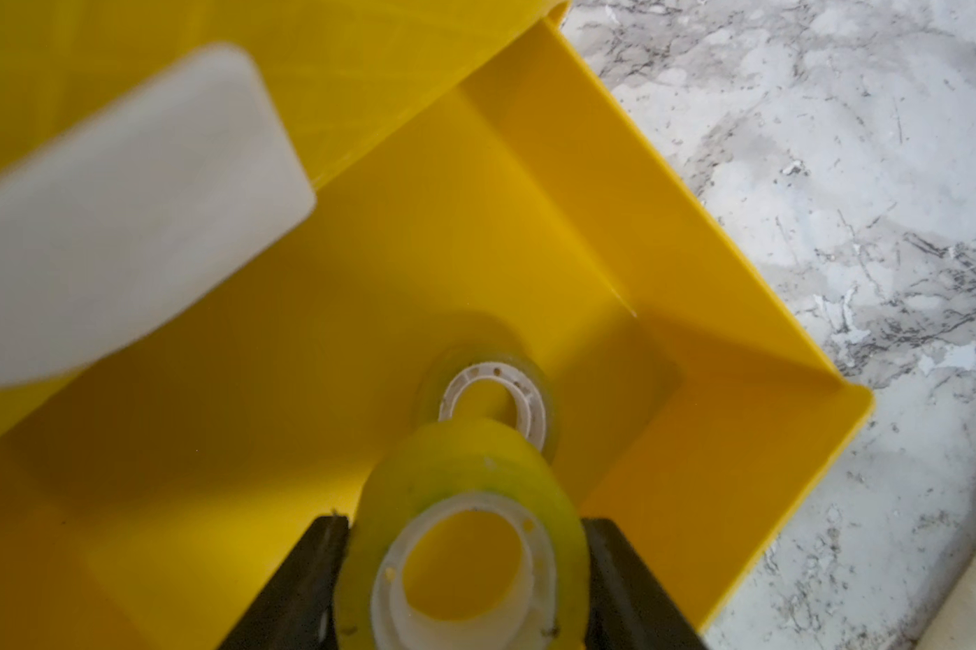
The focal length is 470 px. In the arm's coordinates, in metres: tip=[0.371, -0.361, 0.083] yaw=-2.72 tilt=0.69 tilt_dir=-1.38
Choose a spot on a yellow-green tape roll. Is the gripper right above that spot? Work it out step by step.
Yellow-green tape roll: pixel (456, 456)
Where the gripper would land: (424, 475)
Gap right in the picture: about -0.005 m, ignoring height (the point only appears right of the landing spot because of the viewpoint)
Gap up in the picture: about 0.019 m
Picture right, in the arm's axes = (cos(yaw), sin(yaw)) = (cos(-2.72), sin(-2.72)) = (-0.912, -0.409)
Picture up, in the arm's axes = (-sin(yaw), cos(yaw)) = (0.409, -0.912)
Move = gap right * picture right + gap up * picture up = -0.005 * (-0.912, -0.409) + 0.019 * (0.409, -0.912) = (0.012, -0.015) m
Goal = tip + move = (0.371, -0.361) + (0.012, -0.015) = (0.383, -0.376) m
Distance to move = sqrt(0.012^2 + (-0.015)^2) = 0.019 m
Lined up (within 0.02 m)? 0.019 < 0.02, so yes
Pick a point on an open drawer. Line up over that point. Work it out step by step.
Open drawer: pixel (689, 253)
Where the gripper would land: (424, 475)
Gap right in the picture: about 0.069 m
Gap up in the picture: about 0.062 m
Picture right, in the arm's axes = (cos(yaw), sin(yaw)) = (cos(-2.72), sin(-2.72)) = (-0.912, -0.409)
Picture up, in the arm's axes = (-sin(yaw), cos(yaw)) = (0.409, -0.912)
Move = gap right * picture right + gap up * picture up = 0.069 * (-0.912, -0.409) + 0.062 * (0.409, -0.912) = (-0.038, -0.085) m
Goal = tip + move = (0.371, -0.361) + (-0.038, -0.085) = (0.333, -0.446) m
Distance to move = sqrt((-0.038)^2 + (-0.085)^2) = 0.093 m
Lined up before the move (within 0.02 m)? 0.093 >= 0.02, so no
